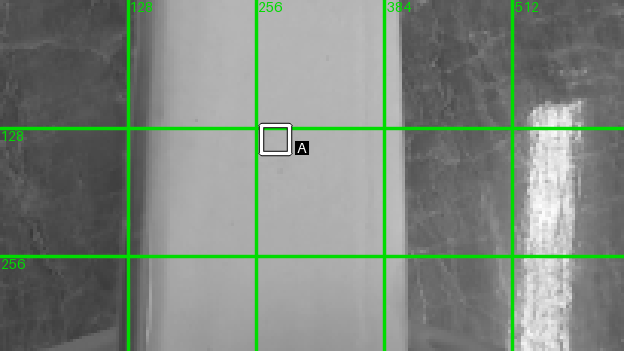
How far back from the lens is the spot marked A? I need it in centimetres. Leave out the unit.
7.4

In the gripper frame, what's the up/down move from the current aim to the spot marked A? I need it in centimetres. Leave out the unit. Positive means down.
-4.3

